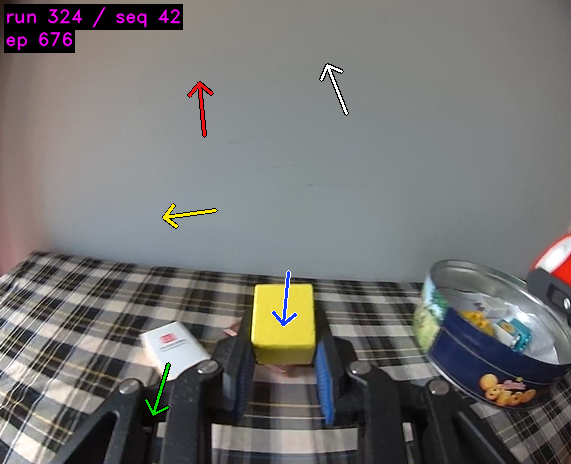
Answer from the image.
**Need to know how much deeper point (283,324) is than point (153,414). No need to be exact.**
The gap is 0.04 meters.

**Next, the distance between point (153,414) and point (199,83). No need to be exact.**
About 0.38 meters apart.

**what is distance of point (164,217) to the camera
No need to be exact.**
Depth: 0.36 meters.

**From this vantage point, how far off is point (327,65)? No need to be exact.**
Approximately 0.32 meters.

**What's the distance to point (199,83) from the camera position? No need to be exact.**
0.31 meters.

